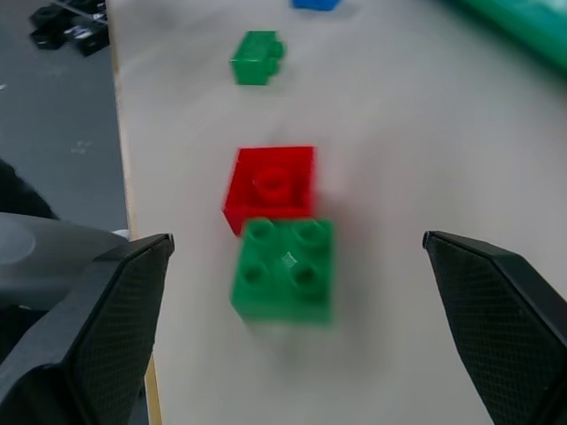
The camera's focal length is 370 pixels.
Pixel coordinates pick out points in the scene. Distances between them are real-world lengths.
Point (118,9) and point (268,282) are 0.281 meters apart.
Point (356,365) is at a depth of 0.118 meters.
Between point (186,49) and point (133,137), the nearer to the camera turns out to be point (133,137).
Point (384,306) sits 0.128 meters from the camera.
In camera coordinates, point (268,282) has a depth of 0.120 meters.
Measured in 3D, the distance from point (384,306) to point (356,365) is 0.022 meters.
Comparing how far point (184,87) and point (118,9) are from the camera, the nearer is point (184,87).
